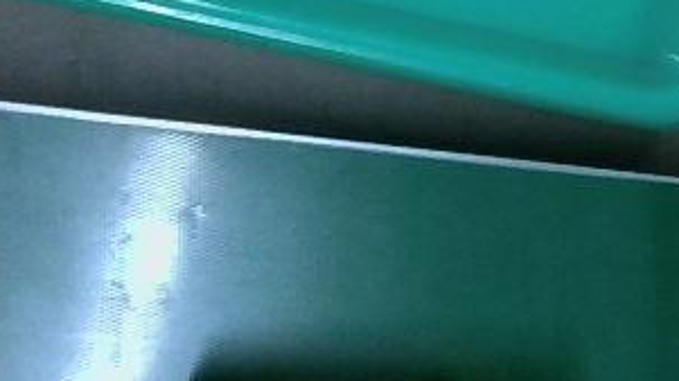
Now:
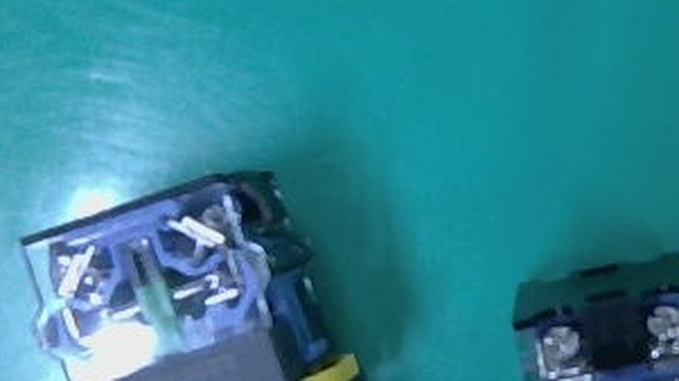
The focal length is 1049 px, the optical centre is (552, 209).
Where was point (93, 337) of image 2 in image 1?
out of view
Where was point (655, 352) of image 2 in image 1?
out of view
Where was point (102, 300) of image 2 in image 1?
out of view
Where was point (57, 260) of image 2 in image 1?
out of view
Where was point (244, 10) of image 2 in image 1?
out of view
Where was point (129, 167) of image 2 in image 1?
out of view
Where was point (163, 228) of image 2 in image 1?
out of view
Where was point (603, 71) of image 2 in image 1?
out of view
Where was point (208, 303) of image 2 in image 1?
out of view
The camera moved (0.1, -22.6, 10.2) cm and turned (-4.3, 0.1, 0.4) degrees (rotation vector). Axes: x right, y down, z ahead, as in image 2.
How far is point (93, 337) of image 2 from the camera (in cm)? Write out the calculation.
Same point in image 1: out of view, so can't triangulate
Depth ≈ 16.2 cm
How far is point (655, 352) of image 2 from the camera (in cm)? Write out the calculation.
Same point in image 1: out of view, so can't triangulate
Depth ≈ 15.7 cm
